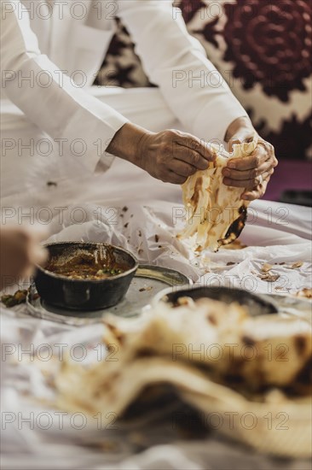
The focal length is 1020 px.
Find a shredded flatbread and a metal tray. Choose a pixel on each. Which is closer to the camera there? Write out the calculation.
Shredded flatbread: at (215, 202), depth ≈ 192.9 cm
Metal tray: at (124, 309), depth ≈ 163.2 cm
Comparison: 163.2 < 192.9
Closer: metal tray
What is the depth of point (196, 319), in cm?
134.0
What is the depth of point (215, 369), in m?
1.32
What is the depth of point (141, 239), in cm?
197.5
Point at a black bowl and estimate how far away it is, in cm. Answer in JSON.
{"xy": [221, 296], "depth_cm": 151.2}
